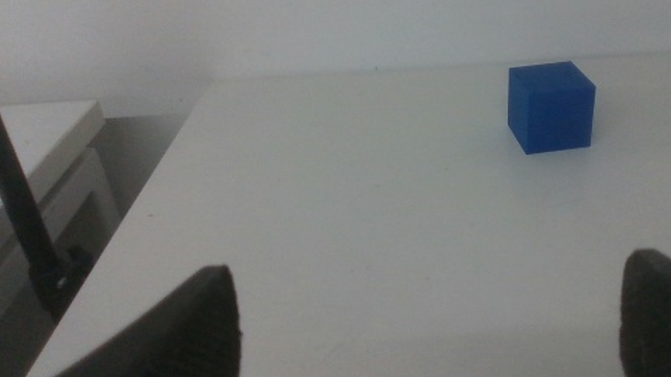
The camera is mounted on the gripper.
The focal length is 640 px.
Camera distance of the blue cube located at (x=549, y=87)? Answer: 46.1 centimeters.
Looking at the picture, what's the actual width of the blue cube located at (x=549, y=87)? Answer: 6.4 centimeters.
